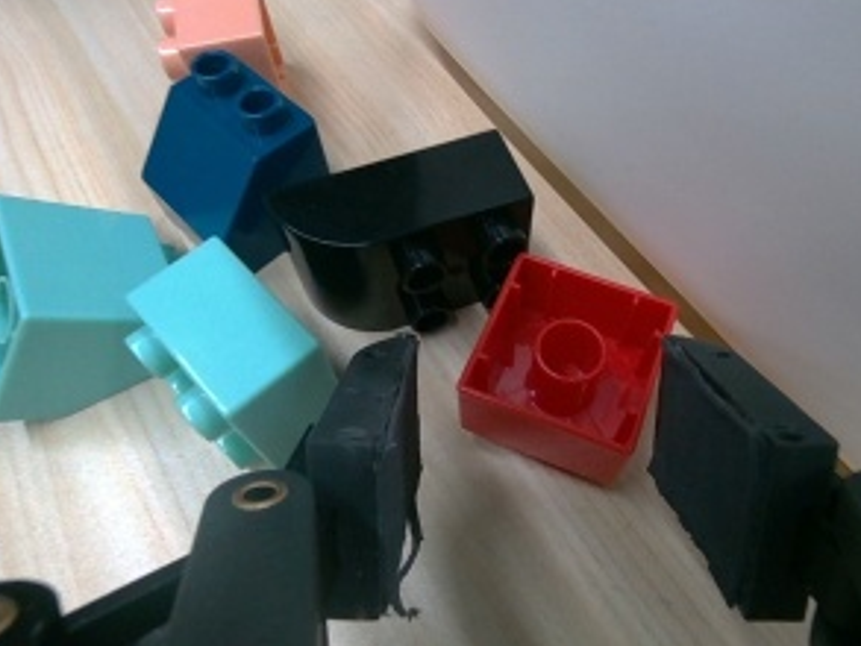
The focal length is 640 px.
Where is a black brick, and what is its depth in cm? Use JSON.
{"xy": [398, 242], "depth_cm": 11.6}
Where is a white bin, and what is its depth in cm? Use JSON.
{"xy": [815, 168], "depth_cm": 8.4}
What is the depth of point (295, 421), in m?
0.106
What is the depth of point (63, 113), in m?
0.172
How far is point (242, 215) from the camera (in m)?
0.134
